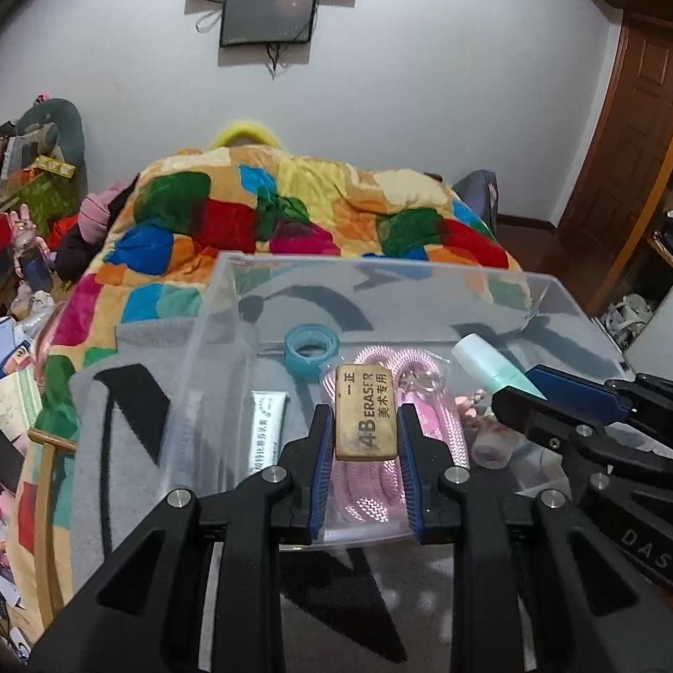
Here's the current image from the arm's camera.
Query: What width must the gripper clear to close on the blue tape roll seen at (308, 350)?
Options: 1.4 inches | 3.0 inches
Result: 1.4 inches
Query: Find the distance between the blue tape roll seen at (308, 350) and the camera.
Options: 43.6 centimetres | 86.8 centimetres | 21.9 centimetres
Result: 21.9 centimetres
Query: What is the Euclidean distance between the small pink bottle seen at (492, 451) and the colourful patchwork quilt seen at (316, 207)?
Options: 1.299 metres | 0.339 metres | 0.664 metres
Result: 0.664 metres
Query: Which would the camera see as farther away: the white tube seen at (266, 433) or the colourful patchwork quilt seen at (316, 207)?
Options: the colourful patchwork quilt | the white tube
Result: the colourful patchwork quilt
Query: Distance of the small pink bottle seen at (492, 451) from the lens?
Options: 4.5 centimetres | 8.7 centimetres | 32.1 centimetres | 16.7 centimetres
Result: 16.7 centimetres
